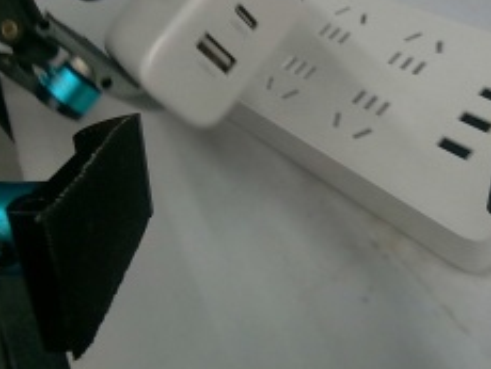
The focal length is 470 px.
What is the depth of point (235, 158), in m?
0.238
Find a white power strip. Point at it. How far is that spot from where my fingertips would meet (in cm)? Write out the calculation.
Where the fingertips would meet: at (320, 192), depth ≈ 11.2 cm
White power strip: at (389, 86), depth ≈ 19.6 cm
Forward = object depth − fingertip depth = 19.6 − 11.2 = 8.4 cm
Right of the fingertips ≈ 3.6 cm
Down from the fingertips ≈ -4.0 cm
Distance = √(forward² + right² + down²) = √(8.4² + 3.6² + (-4.0)²) = 10.0 cm
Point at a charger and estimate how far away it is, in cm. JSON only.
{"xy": [199, 28], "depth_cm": 13.4}
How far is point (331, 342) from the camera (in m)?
0.175
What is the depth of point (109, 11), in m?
0.354
